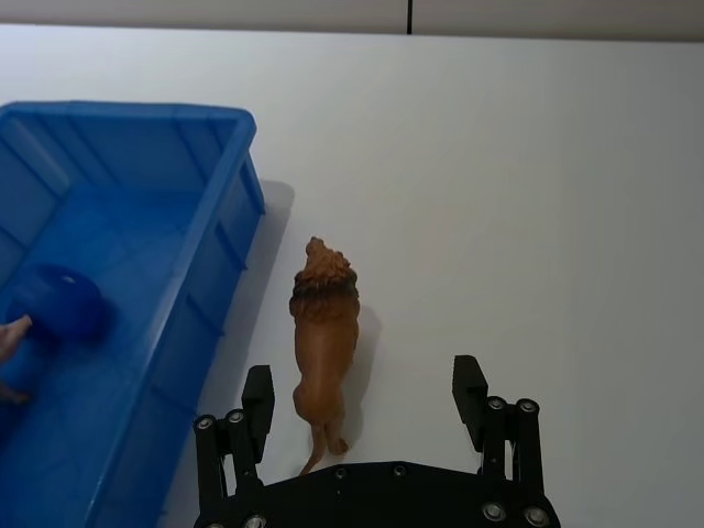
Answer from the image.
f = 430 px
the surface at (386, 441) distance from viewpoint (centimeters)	22
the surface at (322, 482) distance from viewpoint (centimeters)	11
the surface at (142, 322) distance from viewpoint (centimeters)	27
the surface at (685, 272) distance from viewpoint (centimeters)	26
